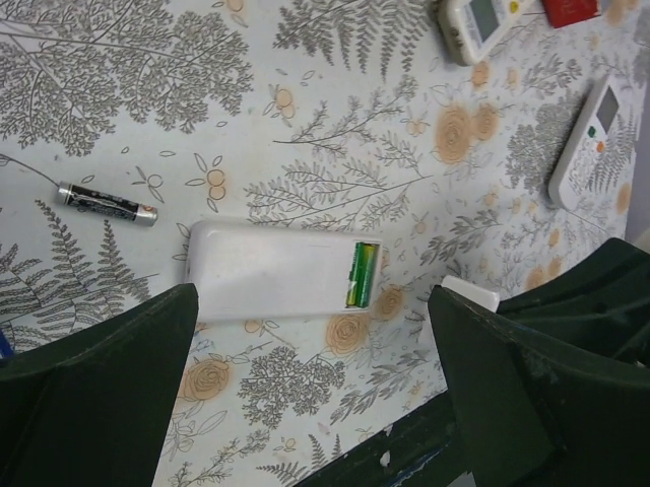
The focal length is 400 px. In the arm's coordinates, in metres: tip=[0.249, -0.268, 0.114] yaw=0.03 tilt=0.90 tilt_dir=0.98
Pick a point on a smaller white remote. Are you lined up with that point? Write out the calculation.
Smaller white remote: pixel (585, 146)
Where the gripper would land, going straight down: (230, 259)
Gap right in the image ≈ 0.372 m
Gap up in the image ≈ 0.071 m
Image right, in the arm's axes = (cos(yaw), sin(yaw)) = (cos(0.03), sin(0.03)) = (1.000, 0.030)
Image up, in the arm's axes = (-sin(yaw), cos(yaw)) = (-0.030, 1.000)
Move = gap right × image right + gap up × image up = 0.372 × (1.000, 0.030) + 0.071 × (-0.030, 1.000) = (0.370, 0.082) m
New position = tip + move = (0.249, -0.268) + (0.370, 0.082) = (0.619, -0.186) m
Length of the move = √(0.370² + 0.082²) = 0.379 m
Lined up (within 0.02 m)? 0.379 ≥ 0.02, so no
